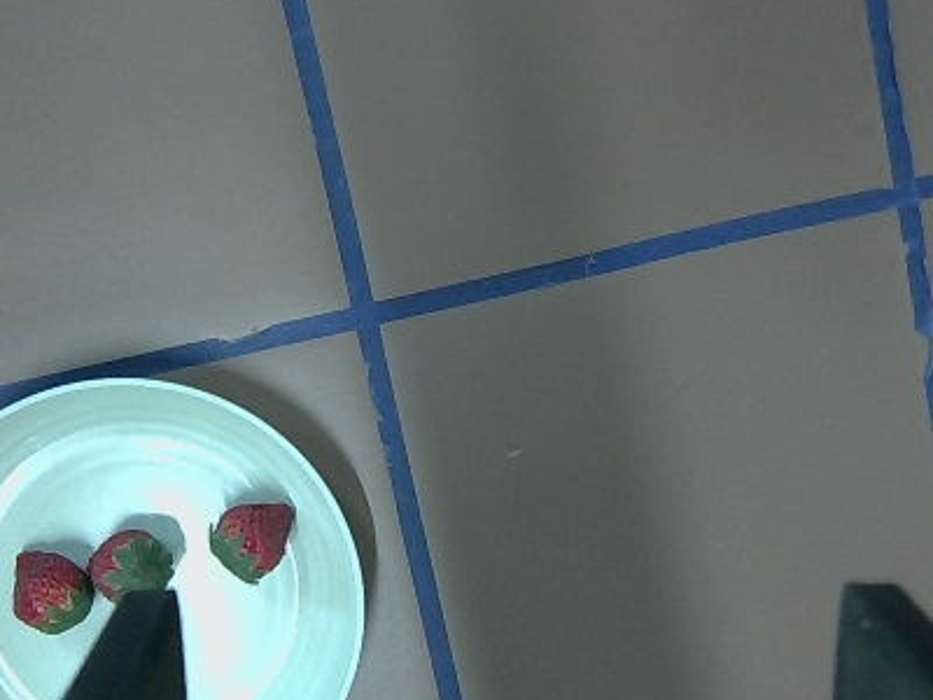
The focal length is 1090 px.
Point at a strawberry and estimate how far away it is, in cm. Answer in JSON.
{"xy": [248, 537], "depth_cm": 44.8}
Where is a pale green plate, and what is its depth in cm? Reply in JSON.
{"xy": [92, 460], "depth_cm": 46.6}
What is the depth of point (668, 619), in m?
0.491
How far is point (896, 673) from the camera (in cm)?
12.6
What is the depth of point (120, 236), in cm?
46.1
